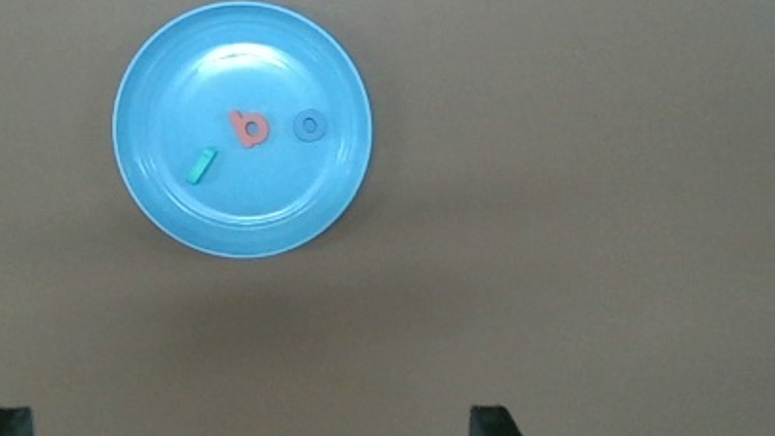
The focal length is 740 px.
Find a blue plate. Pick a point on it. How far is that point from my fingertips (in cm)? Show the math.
Where the fingertips would meet: at (254, 422), depth ≈ 16.4 cm
Blue plate: at (242, 111), depth ≈ 58.1 cm
Ahead = object depth - fingertip depth = 58.1 - 16.4 = 41.7 cm
Right of the fingertips ≈ -3.5 cm
Down from the fingertips ≈ -8.7 cm
Distance = √(ahead² + right² + down²) = √(41.7² + (-3.5)² + (-8.7)²) = 42.7 cm
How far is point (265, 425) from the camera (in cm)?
61.6
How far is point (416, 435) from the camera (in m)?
0.620
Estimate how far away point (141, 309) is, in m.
0.604
